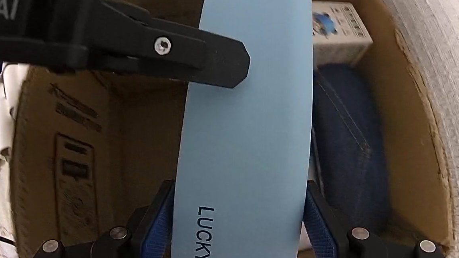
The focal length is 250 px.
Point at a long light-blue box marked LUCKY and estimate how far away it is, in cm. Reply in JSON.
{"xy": [248, 110], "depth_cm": 10.6}
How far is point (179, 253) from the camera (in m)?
0.101
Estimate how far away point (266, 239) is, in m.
0.098
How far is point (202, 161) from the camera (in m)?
0.105
